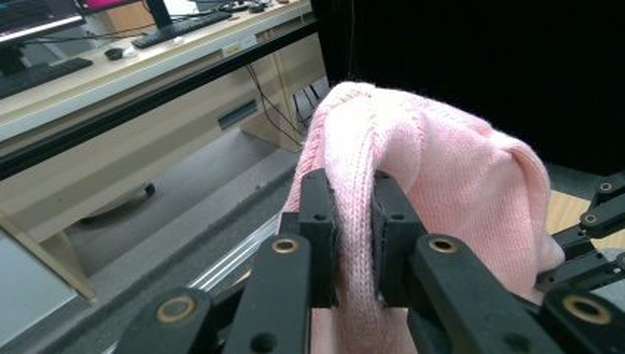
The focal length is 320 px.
Q1. does the knit at pixel (413, 168) exceed 2.7 in in distance from the camera
1. Yes
2. No
A1. 1.

Q2. dist point (65, 68) to the knit at pixel (413, 168)?
1. 130.4 in
2. 85.8 in
3. 56.5 in
A2. 3.

Q3. Point (78, 140) — depth?
1. 15.3 in
2. 61.1 in
3. 30.6 in
A3. 3.

Q4. Which of point (62, 188) and point (515, 180) is at the greater distance from the camera?
1. point (62, 188)
2. point (515, 180)
A4. 1.

Q5. Work out how far point (510, 101) is from the camera's viewpoint.
1. 46.1 in
2. 94.1 in
A5. 1.

Q6. Give me the depth of point (65, 68).
1. 88.2 in
2. 44.9 in
3. 173.4 in
A6. 2.

Q7. how far is point (510, 101) from point (49, 208) in real life
1. 18.8 in
2. 65.5 in
3. 35.1 in
A7. 2.

